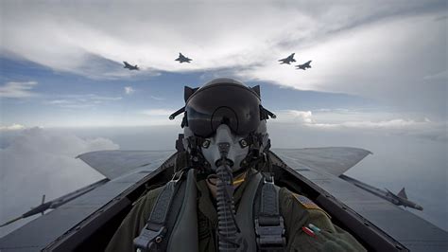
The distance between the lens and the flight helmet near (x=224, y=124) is 74.8 centimetres.
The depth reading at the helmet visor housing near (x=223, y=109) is 76.1 centimetres.
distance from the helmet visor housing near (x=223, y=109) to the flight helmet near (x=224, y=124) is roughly 5.0 centimetres
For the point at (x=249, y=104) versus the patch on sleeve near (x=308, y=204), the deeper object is the point at (x=249, y=104).
